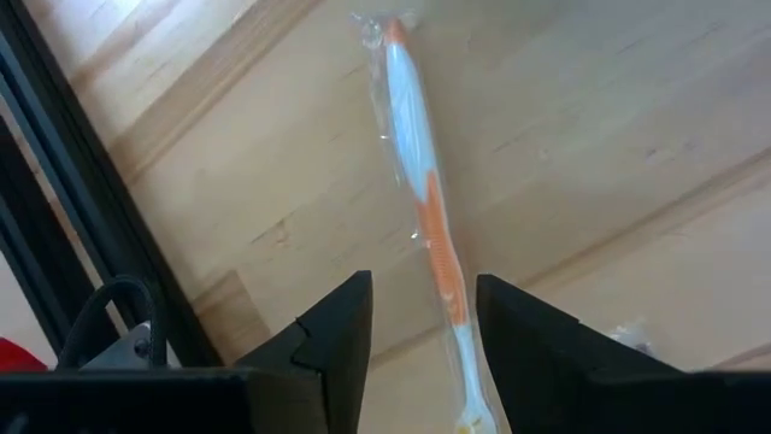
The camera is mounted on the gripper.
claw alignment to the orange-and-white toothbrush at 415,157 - left by 0.00 m, up by 0.03 m
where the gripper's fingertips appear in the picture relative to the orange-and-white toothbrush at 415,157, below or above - below
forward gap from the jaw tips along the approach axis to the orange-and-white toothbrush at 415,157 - 0.06 m
